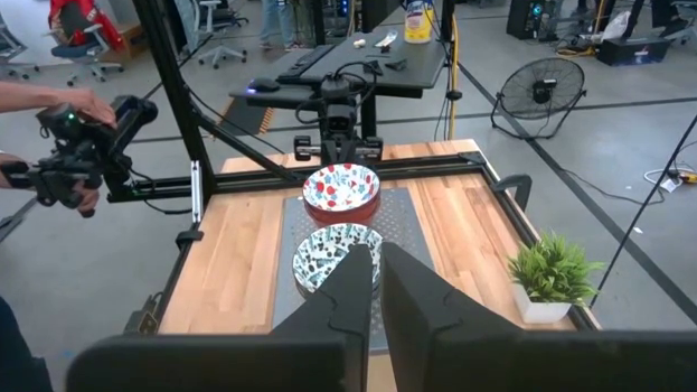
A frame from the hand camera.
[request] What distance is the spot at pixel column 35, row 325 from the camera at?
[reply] 165.9 centimeters
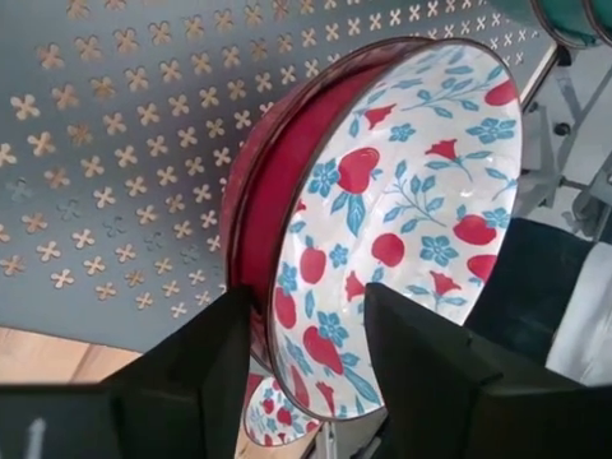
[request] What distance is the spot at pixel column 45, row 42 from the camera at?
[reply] 11.1 centimeters
